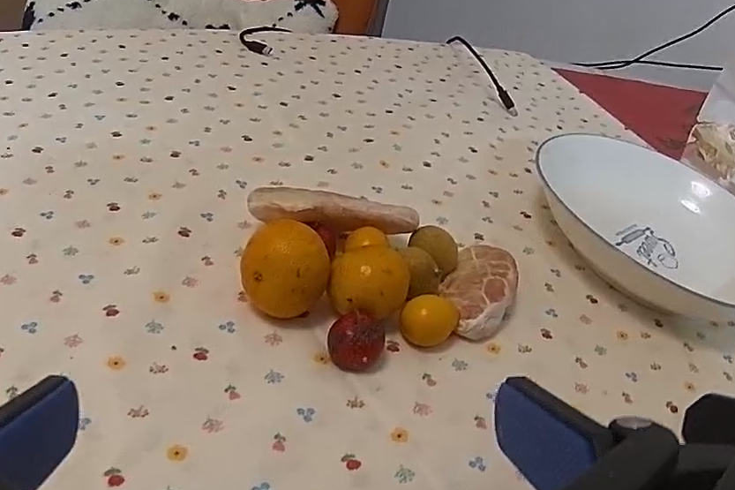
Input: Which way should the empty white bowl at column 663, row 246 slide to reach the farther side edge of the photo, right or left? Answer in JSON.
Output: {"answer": "left"}
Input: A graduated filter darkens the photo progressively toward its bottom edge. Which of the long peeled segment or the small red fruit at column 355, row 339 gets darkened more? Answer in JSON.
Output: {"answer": "the small red fruit"}
